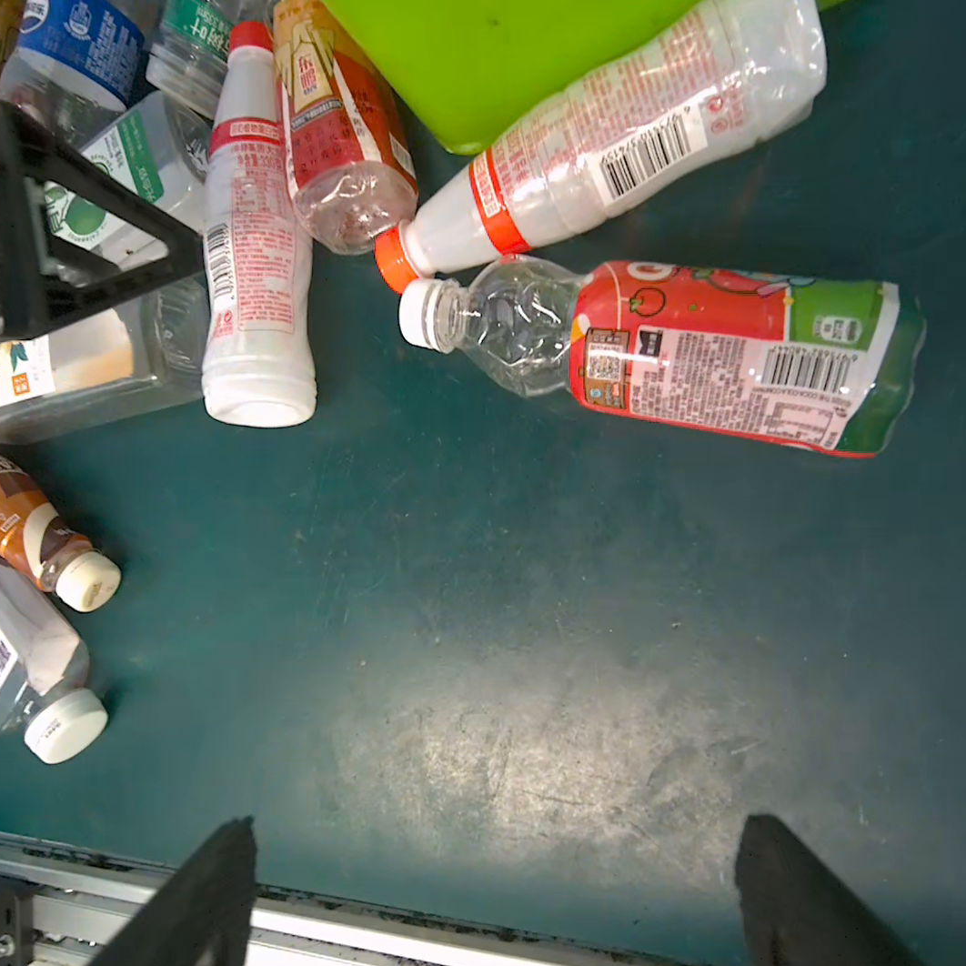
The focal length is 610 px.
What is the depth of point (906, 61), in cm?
26.2
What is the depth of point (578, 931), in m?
0.306
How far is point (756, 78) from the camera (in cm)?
22.7
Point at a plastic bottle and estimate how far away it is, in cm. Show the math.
Position in the image: (720, 350)
Edge pixels: (402, 331), (911, 373)
Span in the image = sqrt((911 - 402)^2 + (373 - 331)^2) = 511 px
Actual span: about 20.8 cm
Distance = focal length * actual span / span in the image = 610 * 20.8 / 511 = 24.8 cm
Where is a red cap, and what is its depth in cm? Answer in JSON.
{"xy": [241, 35], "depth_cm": 33.6}
